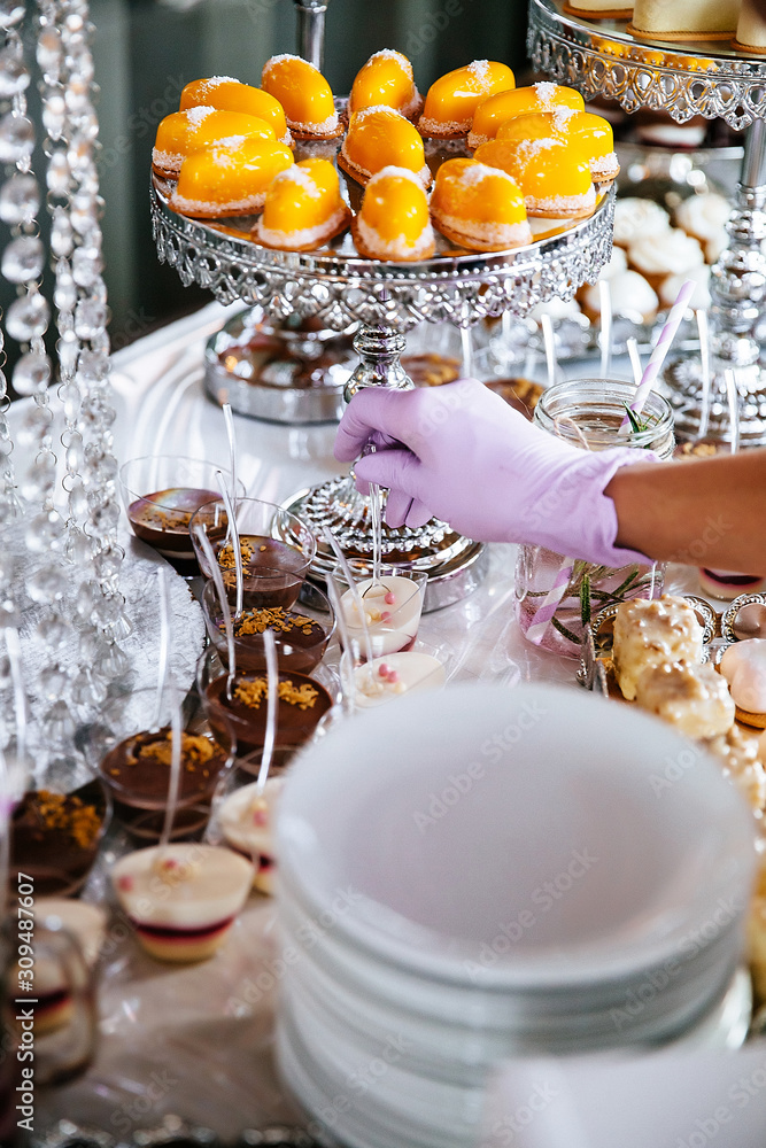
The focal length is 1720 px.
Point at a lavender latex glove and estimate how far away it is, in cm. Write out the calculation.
Location: (485, 471)
Endpoints: (342, 420), (645, 558)
Size in pixels = √((645 - 342)² + (558 - 420)²) = 333 px
True size ≈ 18.7 cm
Depth = focal length · true size / size in pixels = 1720 · 18.7 / 333 = 96.6 cm
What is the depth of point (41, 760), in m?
0.829
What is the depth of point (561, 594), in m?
1.012
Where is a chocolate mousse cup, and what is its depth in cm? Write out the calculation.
Location: (255, 707)
Endpoints: (200, 692), (317, 724)
Size in pixels = √((317 - 200)² + (724 - 692)²) = 121 px
True size ≈ 6.3 cm
Depth = focal length · true size / size in pixels = 1720 · 6.3 / 121 = 89.6 cm
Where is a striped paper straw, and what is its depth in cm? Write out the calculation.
Location: (660, 350)
Endpoints: (624, 429), (693, 279)
Size in pixels = √((693 - 624)² + (429 - 279)²) = 165 px
True size ≈ 9.8 cm
Depth = focal length · true size / size in pixels = 1720 · 9.8 / 165 = 102.2 cm
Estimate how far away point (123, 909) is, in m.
0.804
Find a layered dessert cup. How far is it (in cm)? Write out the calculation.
Location: (182, 898)
Endpoints: (120, 902), (248, 893)
Size in pixels = √((248 - 120)² + (902 - 893)²) = 128 px
True size ≈ 6.0 cm
Depth = focal length · true size / size in pixels = 1720 · 6.0 / 128 = 80.6 cm
